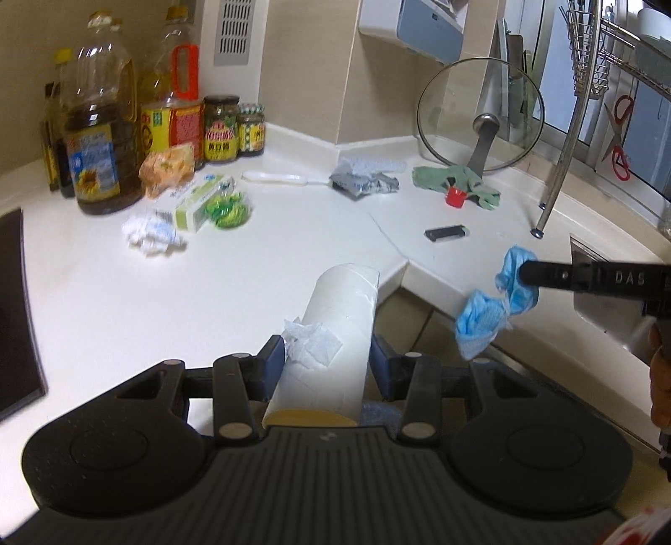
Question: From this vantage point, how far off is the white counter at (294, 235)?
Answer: It's about 374mm away.

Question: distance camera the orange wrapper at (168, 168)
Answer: It's 374mm away.

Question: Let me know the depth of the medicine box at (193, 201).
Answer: Maybe 358mm.

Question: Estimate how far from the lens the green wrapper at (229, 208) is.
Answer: The camera is 357mm from the green wrapper at (229, 208).

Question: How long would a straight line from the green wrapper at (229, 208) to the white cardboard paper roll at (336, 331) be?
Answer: About 267mm, straight-line.

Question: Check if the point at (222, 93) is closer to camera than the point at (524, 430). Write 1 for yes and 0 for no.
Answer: 0

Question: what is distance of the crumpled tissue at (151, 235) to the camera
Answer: The depth is 286mm.

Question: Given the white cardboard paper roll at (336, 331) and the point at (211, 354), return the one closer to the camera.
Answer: It's the white cardboard paper roll at (336, 331).

